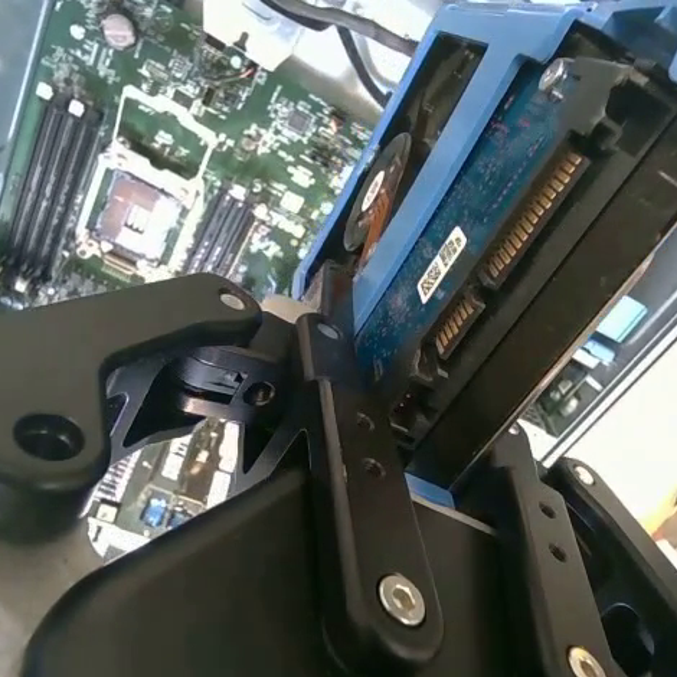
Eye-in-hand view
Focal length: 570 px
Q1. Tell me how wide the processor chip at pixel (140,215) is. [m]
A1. about 0.050 meters

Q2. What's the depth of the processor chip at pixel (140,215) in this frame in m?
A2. about 0.432 meters

